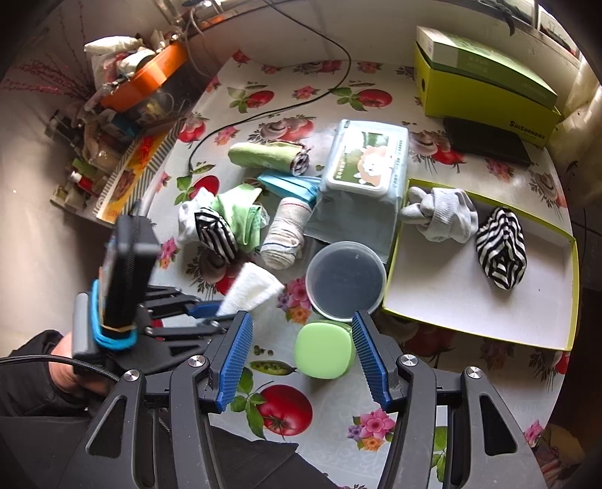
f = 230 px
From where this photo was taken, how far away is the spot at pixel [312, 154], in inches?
12.8 in

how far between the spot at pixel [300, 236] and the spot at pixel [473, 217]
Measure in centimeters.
20.1 cm

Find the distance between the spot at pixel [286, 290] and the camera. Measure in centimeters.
26.9 cm

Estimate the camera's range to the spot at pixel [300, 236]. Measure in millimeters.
250 mm

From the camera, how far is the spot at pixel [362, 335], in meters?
0.102 m

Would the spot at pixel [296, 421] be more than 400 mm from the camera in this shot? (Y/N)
N

